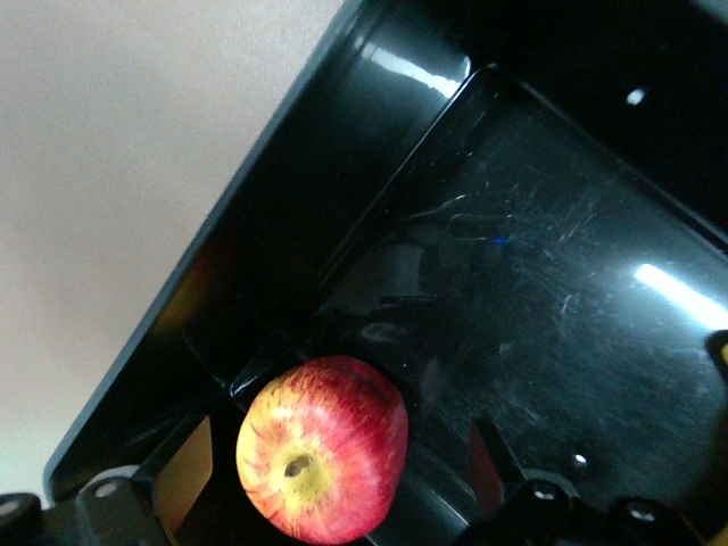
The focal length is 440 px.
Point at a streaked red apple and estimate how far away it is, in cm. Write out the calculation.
Position in the image: (322, 448)
Edge pixels: (242, 422), (402, 473)
Span in pixels = √((402 − 242)² + (473 − 422)²) = 168 px
True span ≈ 6.7 cm
Depth = focal length × true span ÷ span in pixels = 440 × 6.7 ÷ 168 = 17.5 cm
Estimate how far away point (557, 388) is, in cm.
19.6
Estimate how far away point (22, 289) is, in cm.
30.1
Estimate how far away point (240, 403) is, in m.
0.25
